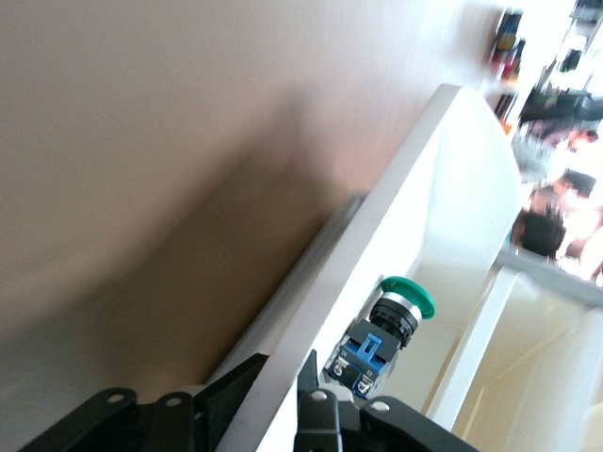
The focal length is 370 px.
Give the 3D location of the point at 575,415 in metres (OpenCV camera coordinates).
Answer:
(0.187, 0.128, 0.251)

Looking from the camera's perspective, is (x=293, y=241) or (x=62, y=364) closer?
(x=62, y=364)

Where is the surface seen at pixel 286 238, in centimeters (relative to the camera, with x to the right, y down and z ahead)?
(-1.3, 0.7, 28.0)

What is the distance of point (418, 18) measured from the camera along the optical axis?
29.7cm

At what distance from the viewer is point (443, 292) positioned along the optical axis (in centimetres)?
35.1

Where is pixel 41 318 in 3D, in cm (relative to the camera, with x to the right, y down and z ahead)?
(-10.6, 3.6, 14.6)

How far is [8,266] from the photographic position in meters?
0.13

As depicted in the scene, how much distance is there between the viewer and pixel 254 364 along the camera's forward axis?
0.470ft

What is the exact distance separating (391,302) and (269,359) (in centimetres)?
12.2

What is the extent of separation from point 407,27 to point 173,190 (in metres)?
0.23

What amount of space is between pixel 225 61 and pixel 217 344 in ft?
0.63

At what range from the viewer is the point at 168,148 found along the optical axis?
15.9cm

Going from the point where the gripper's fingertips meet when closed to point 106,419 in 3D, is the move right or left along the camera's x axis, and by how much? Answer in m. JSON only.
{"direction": "left", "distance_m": 0.045}

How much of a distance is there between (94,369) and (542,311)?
0.35 metres

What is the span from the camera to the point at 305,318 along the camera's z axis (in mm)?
139

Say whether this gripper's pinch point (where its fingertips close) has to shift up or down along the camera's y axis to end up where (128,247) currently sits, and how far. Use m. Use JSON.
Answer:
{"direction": "up", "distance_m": 0.055}

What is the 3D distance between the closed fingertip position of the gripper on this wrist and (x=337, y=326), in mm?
40

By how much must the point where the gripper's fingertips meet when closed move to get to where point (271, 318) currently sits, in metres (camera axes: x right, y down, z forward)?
(-0.016, 0.008, 0.127)

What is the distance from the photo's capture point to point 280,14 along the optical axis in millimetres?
175

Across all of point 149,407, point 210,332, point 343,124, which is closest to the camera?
point 149,407

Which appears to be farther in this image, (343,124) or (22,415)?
(343,124)

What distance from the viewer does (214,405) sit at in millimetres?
114

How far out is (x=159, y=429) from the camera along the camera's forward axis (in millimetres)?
99

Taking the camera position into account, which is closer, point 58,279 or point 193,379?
point 58,279

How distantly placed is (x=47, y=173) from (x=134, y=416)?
0.09m

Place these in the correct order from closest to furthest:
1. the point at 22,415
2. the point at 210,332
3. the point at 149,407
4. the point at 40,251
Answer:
the point at 149,407
the point at 40,251
the point at 22,415
the point at 210,332

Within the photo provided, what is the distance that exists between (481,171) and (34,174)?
24.4cm
